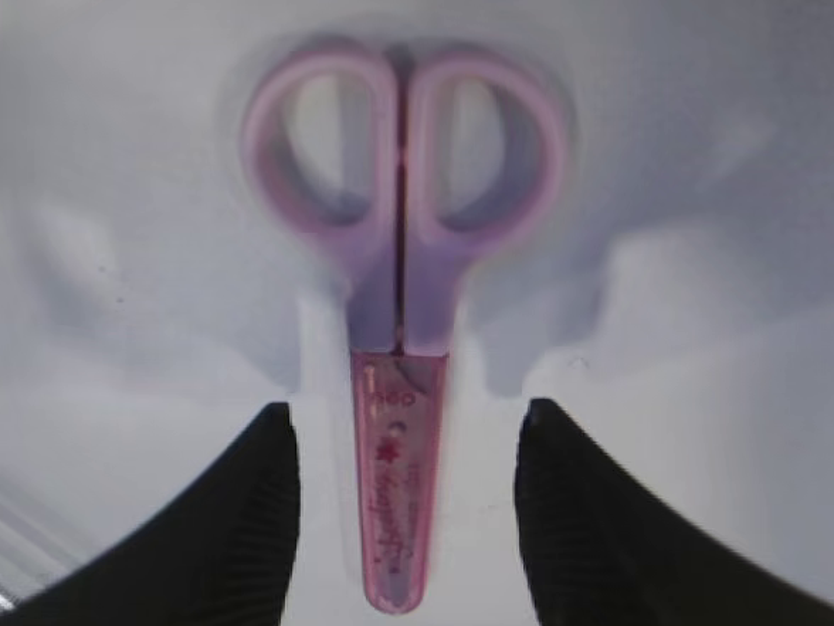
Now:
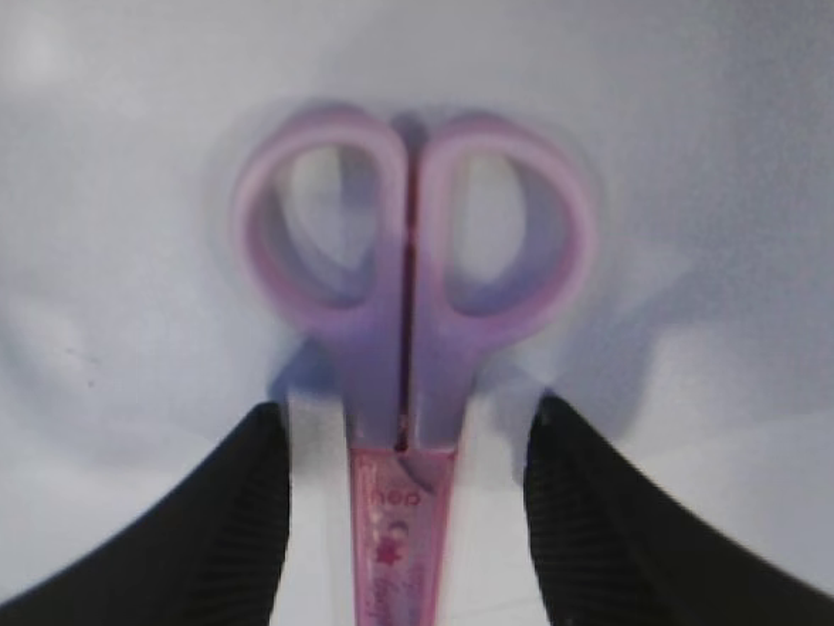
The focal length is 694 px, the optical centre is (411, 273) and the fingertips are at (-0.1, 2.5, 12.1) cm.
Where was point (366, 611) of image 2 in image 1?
[369, 506]
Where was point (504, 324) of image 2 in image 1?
[486, 238]
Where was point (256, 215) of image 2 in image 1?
[263, 140]
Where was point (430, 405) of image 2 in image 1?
[422, 313]
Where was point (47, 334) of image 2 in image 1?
[79, 248]
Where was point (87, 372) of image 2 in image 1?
[116, 289]
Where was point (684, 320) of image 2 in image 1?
[648, 231]
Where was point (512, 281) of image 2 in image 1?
[494, 198]
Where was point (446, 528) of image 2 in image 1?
[439, 426]
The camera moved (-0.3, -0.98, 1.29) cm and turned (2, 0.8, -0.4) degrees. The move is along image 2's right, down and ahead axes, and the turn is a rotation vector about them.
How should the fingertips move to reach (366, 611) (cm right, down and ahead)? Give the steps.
Match in image 1: (369, 506)
Lens distortion: small
Corrected for the turn = (369, 506) rotated by (-2, -0.8, 0.4) degrees = (357, 533)
Parallax in y = 533 − 611 = -78 px
Pixels from centre = 533 − 273 = 260 px
Depth = (focal length × move down − pixels from centre × move ahead) / parallax = (694 × (-0.98) − 260 × 1.29) / (-78) = (-680.12 − 335.4) / (-78) = -1015.52 / (-78) = 13.0 cm
Right of the camera = (x − centre x) × depth / focal length = (366 − 411) × 13.0 / 694 = -0.8 cm
Down from the camera = (y − centre y) × depth / focal length = (611 − 273) × 13.0 / 694 = 6.3 cm
Offset = (right, down, depth) − fingertips = (-0.8, 6.3, 13.0) − (-0.1, 2.5, 12.1) = (-0.7, 3.8, 0.9) cm
Would the fingertips close on that exact spot? no
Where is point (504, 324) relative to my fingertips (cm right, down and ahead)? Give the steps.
Match in image 1: (486, 238)
Lens distortion: small
Corrected for the turn = (486, 238) rotated by (-2, -0.8, 0.4) degrees = (476, 263)
Parallax in y = 263 − 324 = -61 px
Pixels from centre = 263 − 273 = -10 px
Depth = (focal length × move down − pixels from centre × move ahead) / parallax = (694 × (-0.98) − (-10) × 1.29) / (-61) = (-680.12 − (-12.9)) / (-61) = -667.22 / (-61) = 10.9 cm
Right of the camera = (x − centre x) × depth / focal length = (504 − 411) × 10.9 / 694 = 1.5 cm
Down from the camera = (y − centre y) × depth / focal length = (324 − 273) × 10.9 / 694 = 0.8 cm
Offset = (right, down, depth) − fingertips = (1.5, 0.8, 10.9) − (-0.1, 2.5, 12.1) = (1.6, -1.7, -1.2) cm
Would the fingertips close on that exact spot? no
